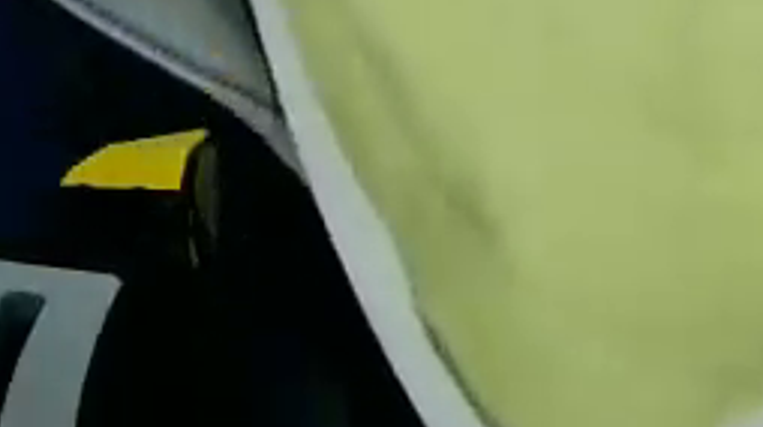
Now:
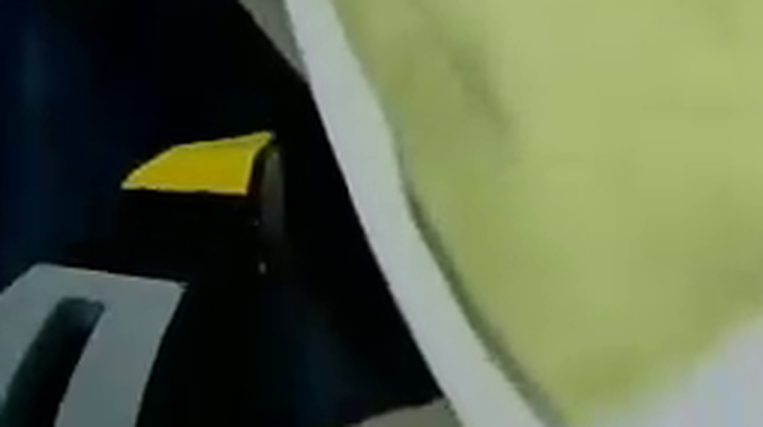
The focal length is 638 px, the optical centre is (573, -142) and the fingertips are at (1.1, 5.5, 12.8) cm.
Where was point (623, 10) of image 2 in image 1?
[607, 135]
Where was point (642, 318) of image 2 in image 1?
[647, 418]
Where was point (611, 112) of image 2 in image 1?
[602, 232]
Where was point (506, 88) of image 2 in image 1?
[500, 217]
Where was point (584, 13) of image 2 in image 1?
[570, 140]
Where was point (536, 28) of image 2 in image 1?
[526, 157]
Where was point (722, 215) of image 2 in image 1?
[714, 319]
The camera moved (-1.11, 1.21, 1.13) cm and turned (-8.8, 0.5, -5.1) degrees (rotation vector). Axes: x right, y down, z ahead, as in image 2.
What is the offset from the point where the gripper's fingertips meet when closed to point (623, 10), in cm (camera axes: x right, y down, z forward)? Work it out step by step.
Match in image 1: (607, 135)
Lens distortion: large, but it mostly cancels out here
Corrected for the turn = (607, 135) rotated by (8.8, -0.5, 5.1) degrees = (581, 27)
Disparity in x = 581 - 623 = -42 px
Pixels from centre = 581 - 573 = 8 px
Depth = (focal length × move right - pixels from centre × move ahead) / disparity = (638 × (-1.11) - 8 × 1.13) / (-42) = (-708.18 - 9.04) / (-42) = -717.22 / (-42) = 17.1 cm
Right of the camera = (x - centre x) × depth / focal length = (623 - 573) × 17.1 / 638 = 1.3 cm
Down from the camera = (y - centre y) × depth / focal length = (10 - (-142)) × 17.1 / 638 = 4.1 cm
From the fingertips = (right, down, depth) - fingertips = (1.3, 4.1, 17.1) - (1.1, 5.5, 12.8) = (0.2, -1.4, 4.3) cm
Between the fingers? no
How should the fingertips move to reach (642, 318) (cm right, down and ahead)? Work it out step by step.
Match in image 1: (647, 418)
Lens distortion: too large to triangulate
Estimated depth ≈ 12.0 cm
Right of the camera ≈ 1.6 cm
Down from the camera ≈ 10.7 cm
From the fingertips = (right, down, depth) - fingertips = (1.6, 10.7, 12.0) - (1.1, 5.5, 12.8) = (0.5, 5.2, -0.8) cm
Between the fingers? no
